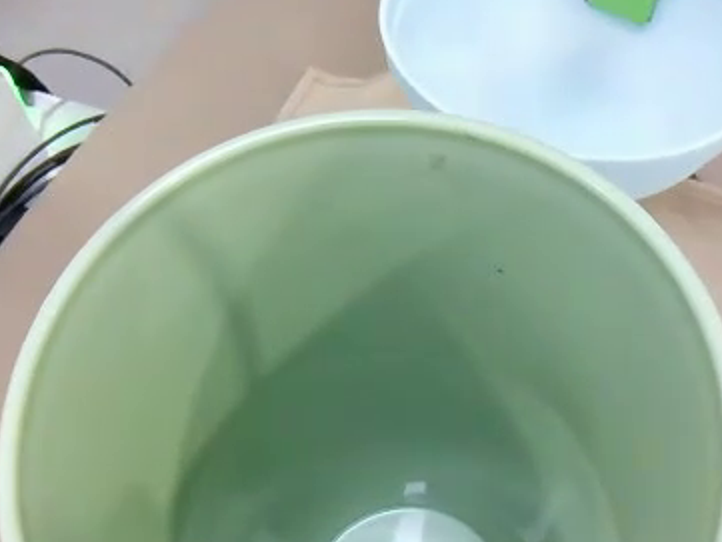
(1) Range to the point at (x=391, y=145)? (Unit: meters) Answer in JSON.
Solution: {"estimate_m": 0.103}
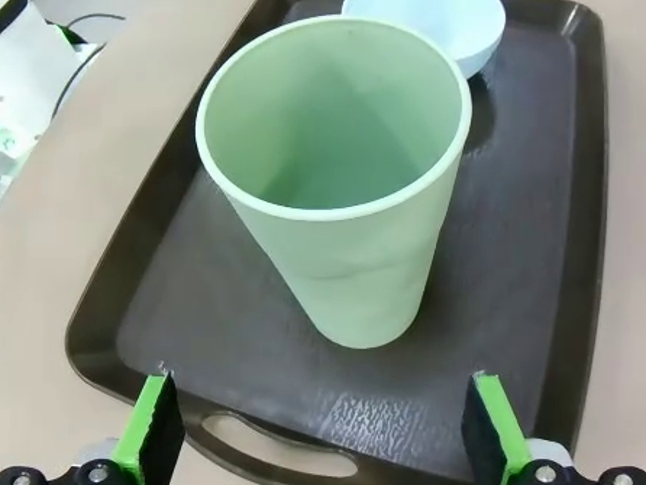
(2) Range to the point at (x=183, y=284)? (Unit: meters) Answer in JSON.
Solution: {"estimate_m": 0.321}
